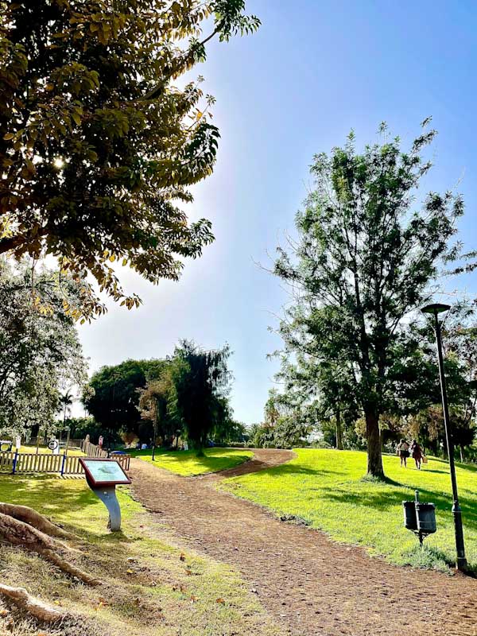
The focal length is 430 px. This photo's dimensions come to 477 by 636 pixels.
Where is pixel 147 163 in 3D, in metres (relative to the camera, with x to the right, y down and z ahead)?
(-1.35, -2.30, 6.38)

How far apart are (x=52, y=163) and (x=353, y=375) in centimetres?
1618

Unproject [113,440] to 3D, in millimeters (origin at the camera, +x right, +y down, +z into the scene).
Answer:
(-18277, 17928, 62562)

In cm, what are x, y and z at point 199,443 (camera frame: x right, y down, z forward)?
(-298, 969, 3316)

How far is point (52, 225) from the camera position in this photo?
5.86m

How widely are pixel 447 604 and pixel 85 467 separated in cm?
766

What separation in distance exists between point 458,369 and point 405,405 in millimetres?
2660

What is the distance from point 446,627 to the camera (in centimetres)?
574

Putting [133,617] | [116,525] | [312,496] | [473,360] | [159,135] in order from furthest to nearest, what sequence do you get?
[473,360]
[312,496]
[116,525]
[159,135]
[133,617]

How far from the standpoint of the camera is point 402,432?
40969 mm

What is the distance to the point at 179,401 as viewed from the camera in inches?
1304

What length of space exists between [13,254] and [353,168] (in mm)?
18978

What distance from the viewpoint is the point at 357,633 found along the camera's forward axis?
5.36 metres

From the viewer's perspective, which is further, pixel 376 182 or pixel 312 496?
pixel 376 182

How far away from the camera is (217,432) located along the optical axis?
3394 centimetres

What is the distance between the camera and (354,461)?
28.8m

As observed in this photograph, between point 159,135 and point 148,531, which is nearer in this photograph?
point 159,135

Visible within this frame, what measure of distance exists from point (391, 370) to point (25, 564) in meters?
16.0

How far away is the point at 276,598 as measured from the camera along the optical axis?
6371mm

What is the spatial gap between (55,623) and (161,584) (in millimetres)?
2542

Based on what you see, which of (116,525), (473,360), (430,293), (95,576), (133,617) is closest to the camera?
(133,617)

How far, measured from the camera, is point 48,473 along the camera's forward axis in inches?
771

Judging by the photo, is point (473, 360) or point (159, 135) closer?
point (159, 135)
